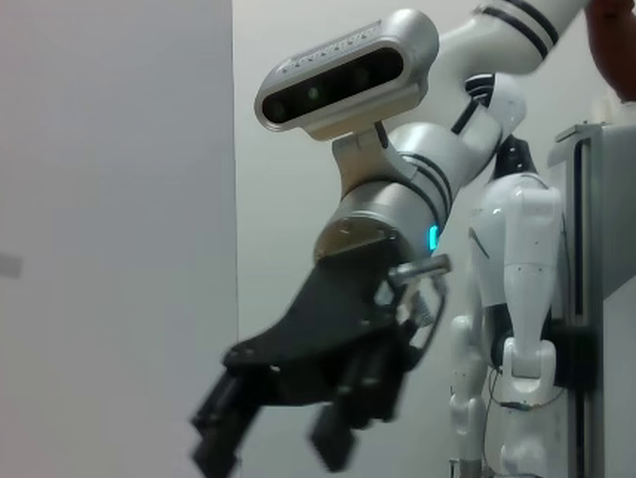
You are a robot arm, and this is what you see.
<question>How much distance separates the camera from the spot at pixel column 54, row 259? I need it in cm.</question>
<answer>78.8 centimeters.</answer>
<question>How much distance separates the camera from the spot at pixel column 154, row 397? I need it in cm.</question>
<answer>79.0 centimeters.</answer>
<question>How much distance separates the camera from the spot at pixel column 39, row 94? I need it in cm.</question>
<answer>79.0 centimeters.</answer>
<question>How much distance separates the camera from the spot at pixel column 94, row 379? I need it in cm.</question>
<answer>78.8 centimeters.</answer>
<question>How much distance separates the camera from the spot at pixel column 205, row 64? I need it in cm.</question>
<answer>79.8 centimeters.</answer>
